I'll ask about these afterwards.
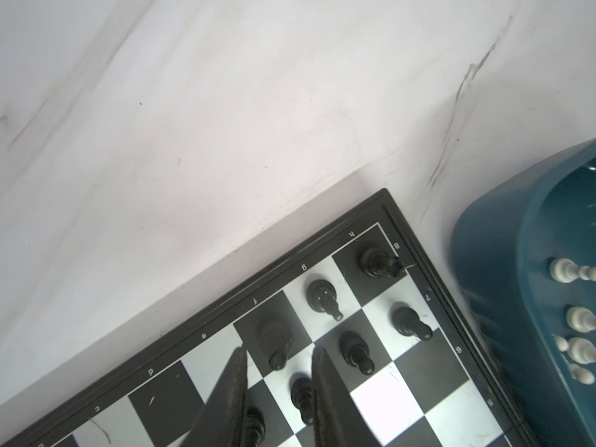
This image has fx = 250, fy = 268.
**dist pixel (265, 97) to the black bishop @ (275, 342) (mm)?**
Around 153 millimetres, point to point.

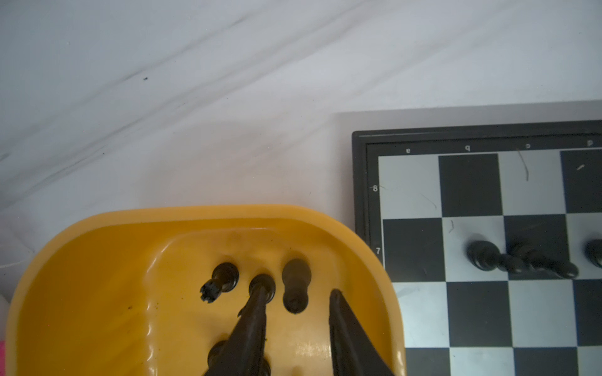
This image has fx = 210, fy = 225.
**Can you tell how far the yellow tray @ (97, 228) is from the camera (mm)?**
It's about 88 millimetres away.

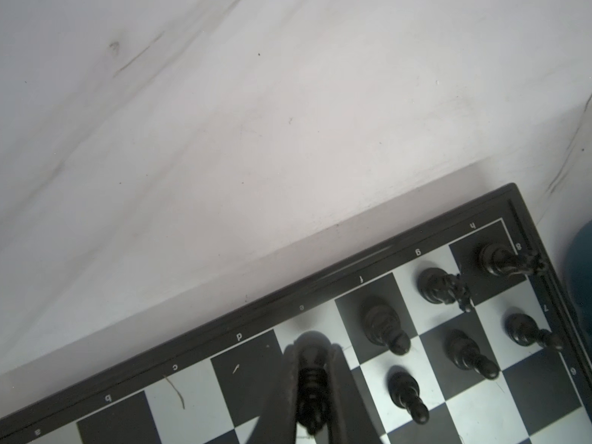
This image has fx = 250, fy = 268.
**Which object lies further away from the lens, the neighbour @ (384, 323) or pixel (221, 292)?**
Pixel (221, 292), I'd say.

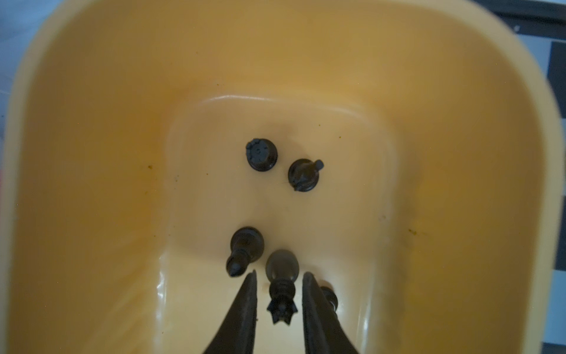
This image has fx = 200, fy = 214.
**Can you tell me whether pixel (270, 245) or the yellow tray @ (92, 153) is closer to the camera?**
Pretty sure it's the yellow tray @ (92, 153).

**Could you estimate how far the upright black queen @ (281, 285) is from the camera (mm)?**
94 millimetres, roughly.

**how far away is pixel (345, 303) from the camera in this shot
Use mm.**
The camera is 120 millimetres from pixel (345, 303).

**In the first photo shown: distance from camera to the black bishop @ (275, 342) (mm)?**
Roughly 147 millimetres.

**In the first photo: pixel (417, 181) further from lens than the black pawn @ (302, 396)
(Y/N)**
Y

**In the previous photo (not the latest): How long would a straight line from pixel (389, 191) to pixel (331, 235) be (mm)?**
approx 47 millimetres

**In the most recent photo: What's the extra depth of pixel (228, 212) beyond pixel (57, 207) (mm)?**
My estimate is 51 millimetres.

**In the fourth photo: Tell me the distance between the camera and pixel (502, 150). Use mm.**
Close to 65 millimetres.

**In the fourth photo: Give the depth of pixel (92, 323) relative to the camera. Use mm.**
Approximately 88 millimetres.

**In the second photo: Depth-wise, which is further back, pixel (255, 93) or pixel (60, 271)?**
Pixel (255, 93).

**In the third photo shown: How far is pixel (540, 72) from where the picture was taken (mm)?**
Close to 164 millimetres.

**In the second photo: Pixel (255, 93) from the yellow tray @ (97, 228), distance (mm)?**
approx 116 millimetres

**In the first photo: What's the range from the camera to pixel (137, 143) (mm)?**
Approximately 170 millimetres.

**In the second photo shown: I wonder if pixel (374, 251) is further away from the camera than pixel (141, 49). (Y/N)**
N

